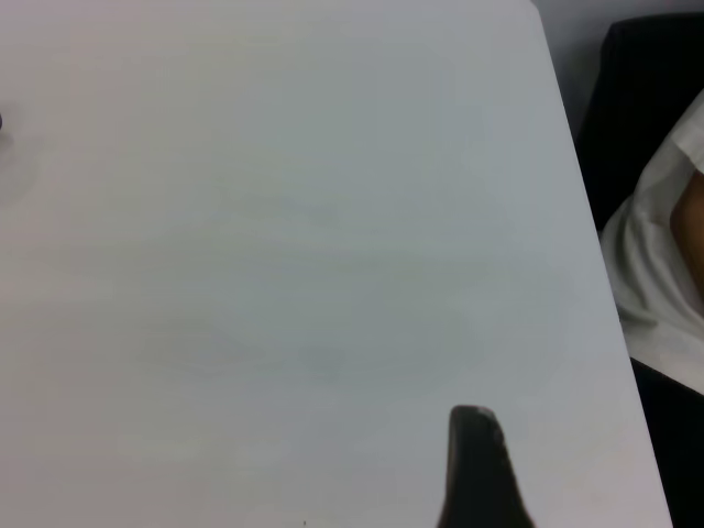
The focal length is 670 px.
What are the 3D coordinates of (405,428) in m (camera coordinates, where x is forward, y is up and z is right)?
(0.479, -0.114, 0.042)

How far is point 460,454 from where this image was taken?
106 millimetres

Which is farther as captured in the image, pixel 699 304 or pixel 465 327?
pixel 699 304

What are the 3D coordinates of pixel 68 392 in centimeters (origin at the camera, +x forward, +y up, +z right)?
(47.2, -8.6, -19.4)

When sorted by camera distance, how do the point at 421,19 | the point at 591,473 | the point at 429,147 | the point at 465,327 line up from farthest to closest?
the point at 421,19
the point at 429,147
the point at 465,327
the point at 591,473

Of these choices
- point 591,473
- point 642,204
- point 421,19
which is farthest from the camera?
point 642,204

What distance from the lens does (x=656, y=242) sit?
74.8 centimetres

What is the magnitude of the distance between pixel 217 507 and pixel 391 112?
0.382 m

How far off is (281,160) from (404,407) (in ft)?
0.806

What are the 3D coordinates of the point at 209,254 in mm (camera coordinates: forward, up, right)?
(538, 12, -110)

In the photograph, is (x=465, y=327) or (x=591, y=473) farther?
(x=465, y=327)

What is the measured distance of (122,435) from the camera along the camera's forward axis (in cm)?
46.0

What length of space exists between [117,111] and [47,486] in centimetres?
32.9

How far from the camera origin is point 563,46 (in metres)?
0.886

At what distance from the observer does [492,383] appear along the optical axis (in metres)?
0.503

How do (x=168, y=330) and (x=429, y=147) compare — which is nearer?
(x=168, y=330)

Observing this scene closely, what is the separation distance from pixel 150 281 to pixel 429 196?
0.246m

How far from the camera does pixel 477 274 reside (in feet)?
1.806

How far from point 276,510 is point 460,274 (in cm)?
23.4

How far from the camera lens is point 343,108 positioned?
2.070 ft

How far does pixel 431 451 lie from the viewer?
47.2 cm

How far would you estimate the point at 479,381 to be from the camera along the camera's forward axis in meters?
0.502

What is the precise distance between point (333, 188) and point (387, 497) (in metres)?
0.262
